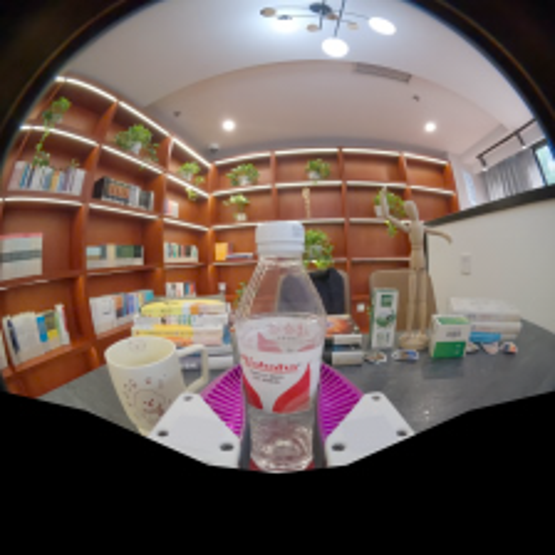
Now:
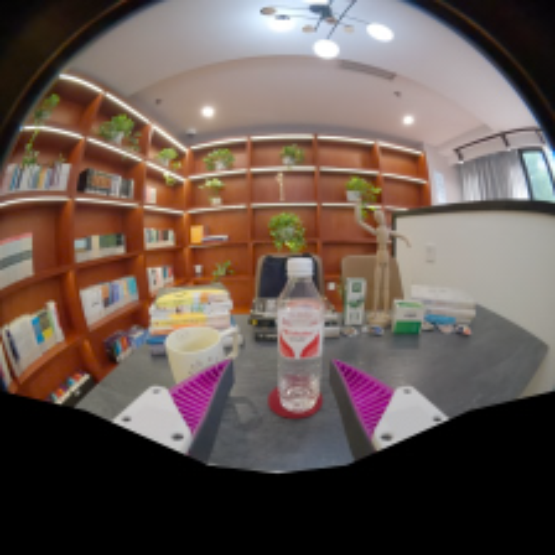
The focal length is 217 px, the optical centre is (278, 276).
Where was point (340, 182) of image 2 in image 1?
[368, 196]
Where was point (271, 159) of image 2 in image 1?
[296, 174]
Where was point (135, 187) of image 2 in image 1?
[155, 199]
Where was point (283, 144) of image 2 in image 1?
[308, 159]
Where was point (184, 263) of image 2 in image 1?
[208, 281]
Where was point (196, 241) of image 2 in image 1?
[221, 258]
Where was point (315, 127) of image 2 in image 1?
[339, 140]
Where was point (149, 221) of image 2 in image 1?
[171, 236]
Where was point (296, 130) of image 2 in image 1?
[320, 143]
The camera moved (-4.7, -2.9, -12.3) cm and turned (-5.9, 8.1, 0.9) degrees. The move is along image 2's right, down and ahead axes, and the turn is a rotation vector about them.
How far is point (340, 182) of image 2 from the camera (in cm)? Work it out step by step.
Match in image 1: (368, 196)
Lens distortion: too large to triangulate
Depth ≈ 241.7 cm
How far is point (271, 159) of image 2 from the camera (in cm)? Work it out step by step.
Match in image 1: (296, 174)
Lens distortion: too large to triangulate
Depth ≈ 239.1 cm
